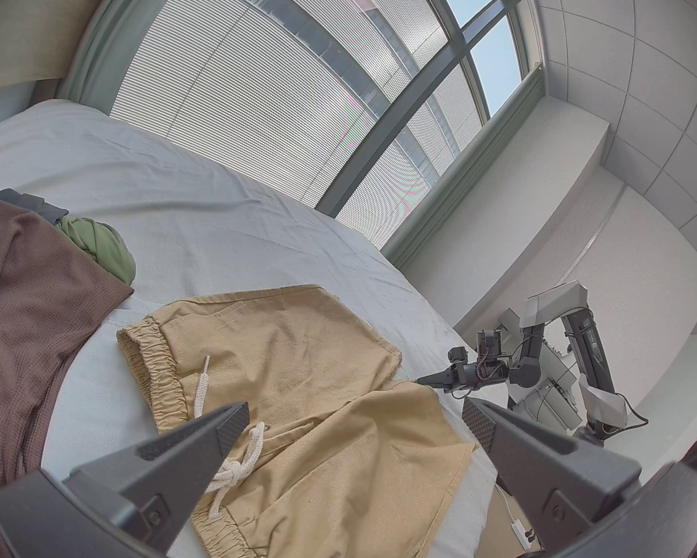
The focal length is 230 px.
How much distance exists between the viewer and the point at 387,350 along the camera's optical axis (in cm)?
50.7

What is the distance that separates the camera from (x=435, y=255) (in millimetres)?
2205

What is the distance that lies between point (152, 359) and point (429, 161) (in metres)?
2.097

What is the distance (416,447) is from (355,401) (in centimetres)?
15.6

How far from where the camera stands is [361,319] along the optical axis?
1.861 feet

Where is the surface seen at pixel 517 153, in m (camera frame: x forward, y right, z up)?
(1.821, 1.699, 1.289)

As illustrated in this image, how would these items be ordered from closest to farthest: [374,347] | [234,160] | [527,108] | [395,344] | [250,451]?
[250,451] < [374,347] < [395,344] < [234,160] < [527,108]

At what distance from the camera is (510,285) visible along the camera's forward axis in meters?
2.311

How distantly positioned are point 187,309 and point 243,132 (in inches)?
46.41

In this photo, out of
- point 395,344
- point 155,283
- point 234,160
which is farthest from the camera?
point 234,160

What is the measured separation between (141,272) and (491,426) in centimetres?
38.5

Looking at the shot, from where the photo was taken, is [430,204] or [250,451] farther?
[430,204]

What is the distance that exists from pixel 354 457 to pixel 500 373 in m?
0.386

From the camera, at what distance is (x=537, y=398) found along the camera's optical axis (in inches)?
68.52

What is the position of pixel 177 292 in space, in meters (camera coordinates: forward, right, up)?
(0.268, -0.234, -0.016)

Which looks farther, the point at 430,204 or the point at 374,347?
the point at 430,204

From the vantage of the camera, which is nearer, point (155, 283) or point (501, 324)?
point (155, 283)

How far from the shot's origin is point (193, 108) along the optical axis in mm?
790

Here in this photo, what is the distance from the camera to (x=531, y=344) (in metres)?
0.403

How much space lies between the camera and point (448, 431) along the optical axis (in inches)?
15.02

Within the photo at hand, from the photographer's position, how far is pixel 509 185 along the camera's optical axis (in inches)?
73.30

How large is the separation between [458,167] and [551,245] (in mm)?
1536

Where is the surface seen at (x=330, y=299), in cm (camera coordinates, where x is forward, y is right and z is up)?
(50.0, -3.9, -4.4)
